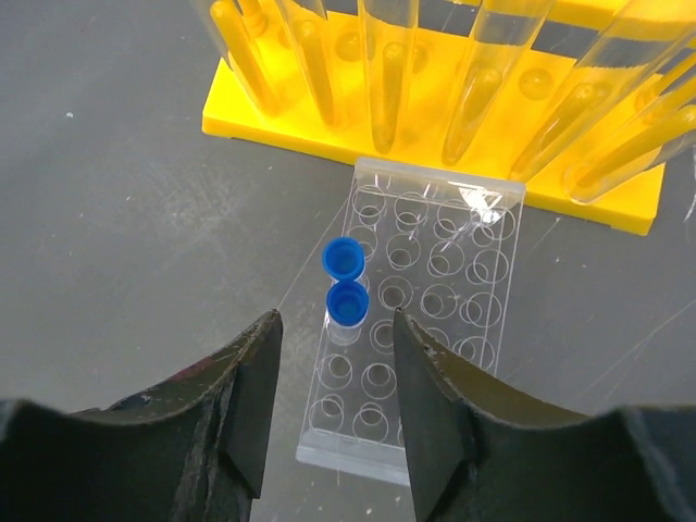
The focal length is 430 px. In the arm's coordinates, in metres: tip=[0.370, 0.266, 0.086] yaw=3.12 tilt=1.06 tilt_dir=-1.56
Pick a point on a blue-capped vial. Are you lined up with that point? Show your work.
Blue-capped vial: at (346, 298)
Where the gripper would land, going straight down: (337, 322)
Offset right in the image ≈ 0.004 m
Offset up in the image ≈ 0.006 m
Image right, in the arm's axes = (cos(yaw), sin(yaw)) = (cos(3.12), sin(3.12)) = (-1.000, 0.022)
Image up, in the arm's axes = (-sin(yaw), cos(yaw)) = (-0.022, -1.000)
Move = offset right × image right + offset up × image up = 0.004 × (-1.000, 0.022) + 0.006 × (-0.022, -1.000) = (-0.004, -0.006) m
Target = tip + move = (0.370, 0.266) + (-0.004, -0.006) = (0.366, 0.260) m
Distance to move = √((-0.004)² + (-0.006)²) = 0.007 m
Lined up (within 0.02 m)? 0.007 < 0.02, so yes
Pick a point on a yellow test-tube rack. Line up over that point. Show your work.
Yellow test-tube rack: at (365, 71)
Where the gripper would land, going straight down: (337, 322)
Offset right in the image ≈ 0.010 m
Offset up in the image ≈ 0.094 m
Image right, in the arm's axes = (cos(yaw), sin(yaw)) = (cos(3.12), sin(3.12)) = (-1.000, 0.022)
Image up, in the arm's axes = (-sin(yaw), cos(yaw)) = (-0.022, -1.000)
Move = offset right × image right + offset up × image up = 0.010 × (-1.000, 0.022) + 0.094 × (-0.022, -1.000) = (-0.012, -0.094) m
Target = tip + move = (0.370, 0.266) + (-0.012, -0.094) = (0.358, 0.172) m
Distance to move = √((-0.012)² + (-0.094)²) = 0.095 m
Lined up to begin with (within 0.02 m)? 0.095 ≥ 0.02, so no
